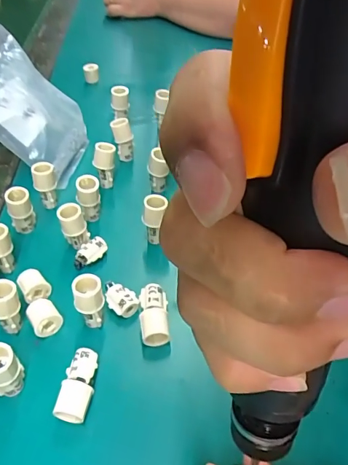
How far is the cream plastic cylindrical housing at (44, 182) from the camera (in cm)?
37.8
